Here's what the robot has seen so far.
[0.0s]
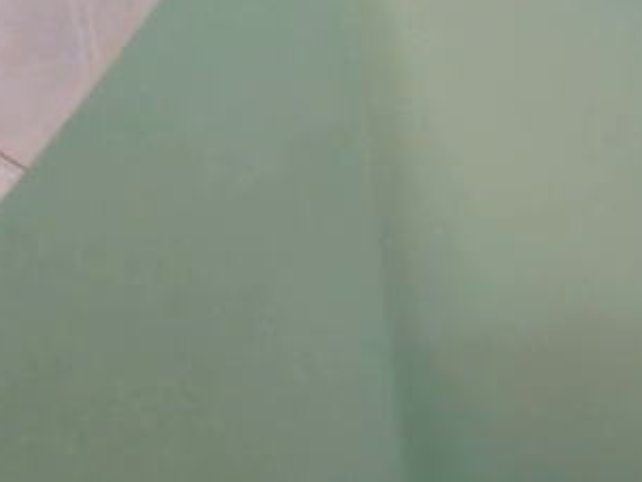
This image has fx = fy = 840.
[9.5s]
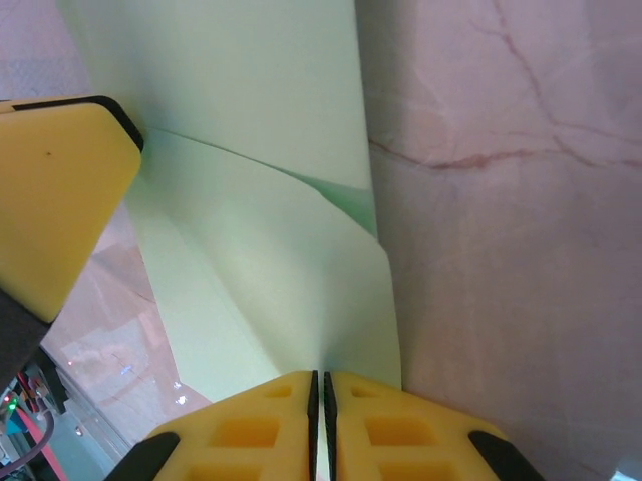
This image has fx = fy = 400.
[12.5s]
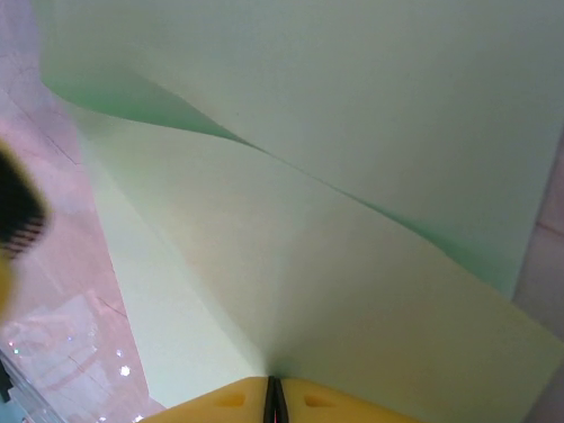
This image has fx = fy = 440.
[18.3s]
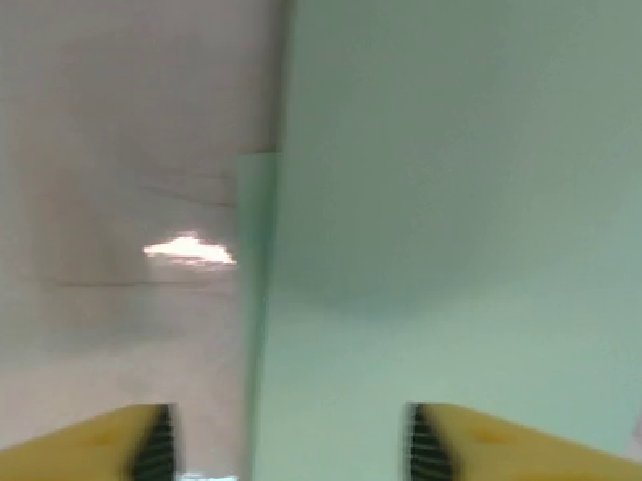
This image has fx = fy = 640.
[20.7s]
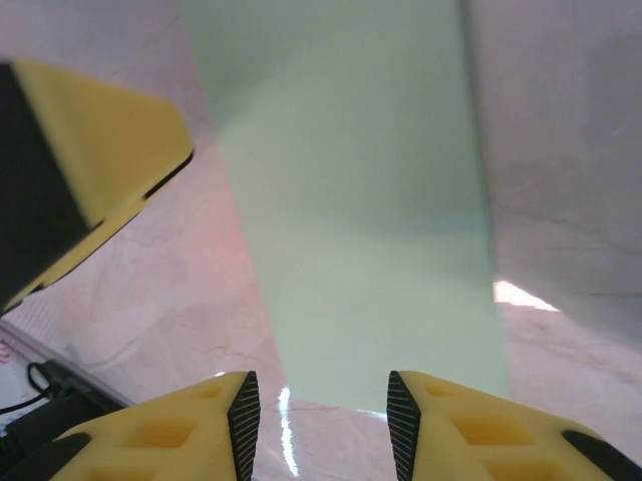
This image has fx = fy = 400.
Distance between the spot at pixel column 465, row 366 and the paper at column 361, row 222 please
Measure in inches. 2.3 inches
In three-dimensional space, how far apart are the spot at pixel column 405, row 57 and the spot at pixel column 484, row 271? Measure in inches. 2.6 inches
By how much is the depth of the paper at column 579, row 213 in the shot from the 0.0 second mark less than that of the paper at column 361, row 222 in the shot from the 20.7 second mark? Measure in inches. 1.6 inches
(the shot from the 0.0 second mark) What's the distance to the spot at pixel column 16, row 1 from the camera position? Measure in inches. 4.4 inches
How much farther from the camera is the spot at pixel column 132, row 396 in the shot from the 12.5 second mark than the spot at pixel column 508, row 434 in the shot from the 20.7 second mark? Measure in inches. 3.7 inches
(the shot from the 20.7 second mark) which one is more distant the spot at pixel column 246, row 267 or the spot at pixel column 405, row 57 The spot at pixel column 246, row 267
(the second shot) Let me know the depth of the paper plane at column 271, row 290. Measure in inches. 3.7 inches
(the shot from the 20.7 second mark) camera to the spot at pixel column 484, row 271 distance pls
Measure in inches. 4.5 inches
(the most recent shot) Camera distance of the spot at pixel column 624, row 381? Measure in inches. 4.0 inches
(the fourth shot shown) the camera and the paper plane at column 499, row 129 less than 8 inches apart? Yep
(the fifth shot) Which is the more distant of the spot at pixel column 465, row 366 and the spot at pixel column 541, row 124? The spot at pixel column 465, row 366
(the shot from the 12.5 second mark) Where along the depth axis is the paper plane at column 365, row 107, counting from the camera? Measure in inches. 2.2 inches
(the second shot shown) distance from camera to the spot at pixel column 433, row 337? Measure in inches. 2.7 inches
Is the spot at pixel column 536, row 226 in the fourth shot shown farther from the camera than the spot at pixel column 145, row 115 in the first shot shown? Yep
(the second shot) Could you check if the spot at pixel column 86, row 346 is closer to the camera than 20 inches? Yep
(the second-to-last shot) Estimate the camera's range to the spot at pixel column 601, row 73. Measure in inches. 4.4 inches
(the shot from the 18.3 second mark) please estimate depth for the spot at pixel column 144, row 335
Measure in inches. 4.2 inches
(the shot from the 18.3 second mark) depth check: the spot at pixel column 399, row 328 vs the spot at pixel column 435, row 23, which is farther The spot at pixel column 399, row 328
